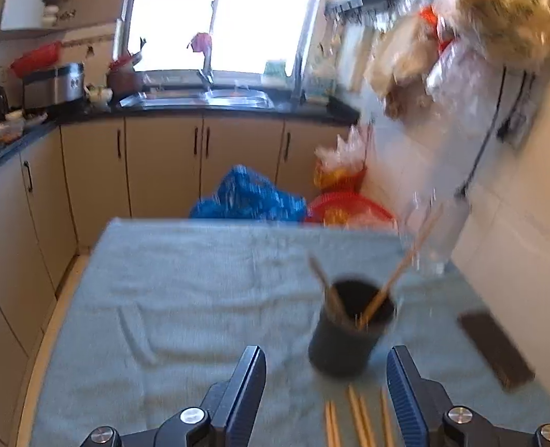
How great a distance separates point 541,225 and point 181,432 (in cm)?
70.1

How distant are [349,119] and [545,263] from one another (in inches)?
45.50

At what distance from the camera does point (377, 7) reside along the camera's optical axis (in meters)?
1.16

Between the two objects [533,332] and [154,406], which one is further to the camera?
[533,332]

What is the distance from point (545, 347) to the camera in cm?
43.0

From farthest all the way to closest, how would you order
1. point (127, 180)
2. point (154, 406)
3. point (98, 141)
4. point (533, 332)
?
point (127, 180), point (98, 141), point (533, 332), point (154, 406)

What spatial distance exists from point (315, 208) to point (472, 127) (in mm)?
539

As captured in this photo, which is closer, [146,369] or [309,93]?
[146,369]

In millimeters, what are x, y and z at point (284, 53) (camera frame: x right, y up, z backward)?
(18, 1069, -1802)

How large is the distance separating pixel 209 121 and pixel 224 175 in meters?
0.27

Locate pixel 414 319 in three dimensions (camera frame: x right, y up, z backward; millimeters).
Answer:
(214, -145, -441)

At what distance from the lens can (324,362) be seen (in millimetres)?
336

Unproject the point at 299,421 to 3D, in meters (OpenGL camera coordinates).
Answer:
(0.020, -0.205, -0.286)

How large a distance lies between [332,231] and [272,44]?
1.60 metres

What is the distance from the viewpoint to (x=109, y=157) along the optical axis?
1.35 meters

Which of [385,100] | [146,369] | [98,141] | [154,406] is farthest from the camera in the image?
[98,141]

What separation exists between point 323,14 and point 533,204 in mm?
1650

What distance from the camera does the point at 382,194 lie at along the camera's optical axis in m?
1.18

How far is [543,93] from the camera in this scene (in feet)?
1.51

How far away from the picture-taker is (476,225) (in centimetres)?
68.4

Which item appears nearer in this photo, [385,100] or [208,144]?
[385,100]

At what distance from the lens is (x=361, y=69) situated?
1405mm

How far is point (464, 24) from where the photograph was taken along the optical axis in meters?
0.48
